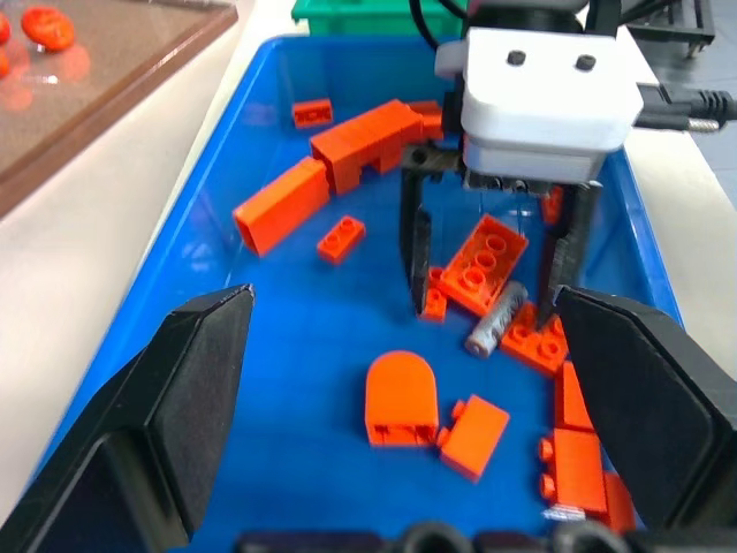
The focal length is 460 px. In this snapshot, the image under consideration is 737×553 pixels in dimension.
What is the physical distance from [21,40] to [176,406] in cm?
59.4

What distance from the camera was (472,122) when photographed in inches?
4.78

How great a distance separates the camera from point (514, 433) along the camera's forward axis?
19.8 centimetres

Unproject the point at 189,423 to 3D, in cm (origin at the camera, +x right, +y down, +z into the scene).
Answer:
(-2.6, 2.2, 6.7)

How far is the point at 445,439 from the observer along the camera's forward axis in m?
0.190

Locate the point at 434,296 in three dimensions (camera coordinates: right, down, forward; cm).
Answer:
(3.5, 0.9, 23.7)

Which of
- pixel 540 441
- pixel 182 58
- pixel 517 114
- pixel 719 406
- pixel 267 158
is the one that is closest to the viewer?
pixel 719 406

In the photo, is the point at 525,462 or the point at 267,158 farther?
the point at 267,158

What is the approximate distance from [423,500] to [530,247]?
0.501ft

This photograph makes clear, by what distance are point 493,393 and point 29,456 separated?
0.221 meters

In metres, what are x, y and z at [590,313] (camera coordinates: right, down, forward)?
(0.044, 0.007, 0.089)

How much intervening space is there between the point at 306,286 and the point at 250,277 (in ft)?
0.113

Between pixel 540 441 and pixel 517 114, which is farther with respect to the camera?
pixel 540 441

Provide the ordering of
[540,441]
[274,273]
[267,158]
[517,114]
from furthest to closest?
[267,158] > [274,273] > [540,441] > [517,114]

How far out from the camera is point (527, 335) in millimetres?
215

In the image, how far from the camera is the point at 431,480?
19.0 cm

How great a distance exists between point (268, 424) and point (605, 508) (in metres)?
0.142

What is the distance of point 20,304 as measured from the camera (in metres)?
0.273

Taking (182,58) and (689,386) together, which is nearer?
(689,386)

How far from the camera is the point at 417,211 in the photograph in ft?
0.694

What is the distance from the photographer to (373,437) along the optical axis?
0.640 feet

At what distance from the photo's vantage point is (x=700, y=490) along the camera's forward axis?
62mm

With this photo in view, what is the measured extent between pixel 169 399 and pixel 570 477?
0.166 metres
